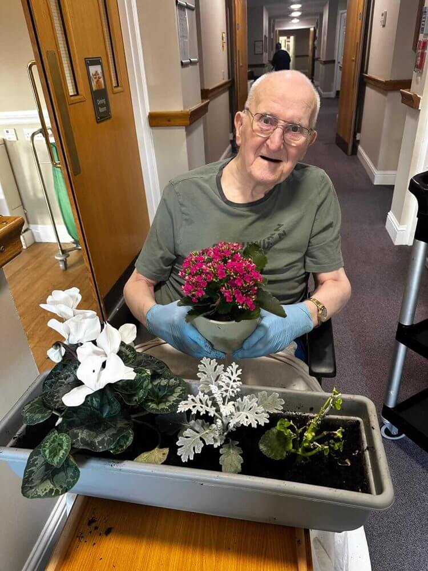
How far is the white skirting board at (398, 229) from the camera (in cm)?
304.1
